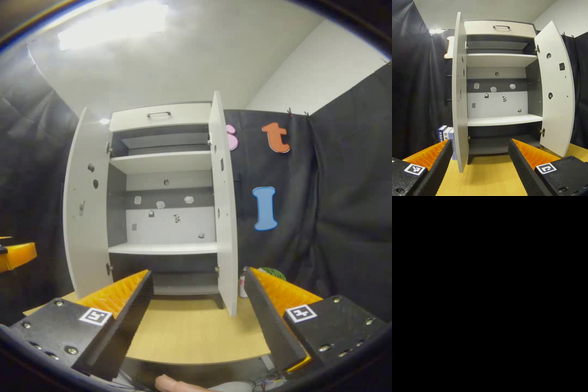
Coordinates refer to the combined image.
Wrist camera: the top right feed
| point 471,7–the shoe cabinet seen at 501,89 distance | 181.9cm. |
| the shoe cabinet seen at 501,89 camera distance | 92.4cm. |
| Distance (point 394,87, point 481,32) | 64.7cm. |
| front-most of point 427,111, point 394,87 | Point 394,87. |
| point 447,26 depth from viewpoint | 175.7cm. |
| real distance point 447,26 to point 472,50 | 161.4cm. |
| depth of point 481,32 | 61.0cm. |
